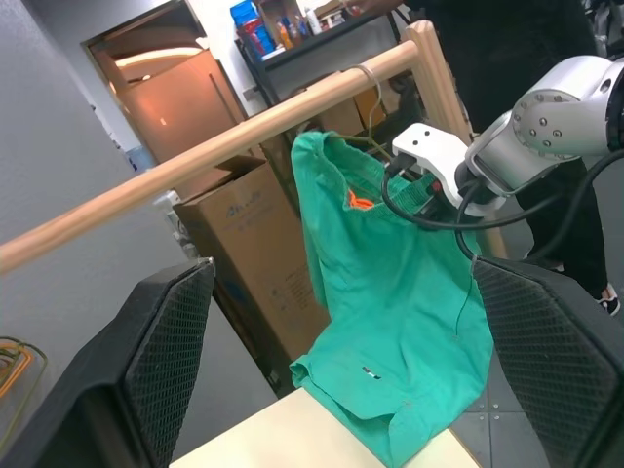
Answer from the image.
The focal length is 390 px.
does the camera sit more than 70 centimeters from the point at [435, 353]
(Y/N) N
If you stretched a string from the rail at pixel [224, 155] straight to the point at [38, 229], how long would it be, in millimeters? Estimated: 188 millimeters.
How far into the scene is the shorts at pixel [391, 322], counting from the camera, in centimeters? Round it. It's 41 centimeters away.
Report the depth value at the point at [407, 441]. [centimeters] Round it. The camera is 32 centimeters from the point at [407, 441].
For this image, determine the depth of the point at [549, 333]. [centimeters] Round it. Estimated at 7 centimeters.
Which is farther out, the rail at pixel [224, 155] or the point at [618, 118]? The rail at pixel [224, 155] is more distant.
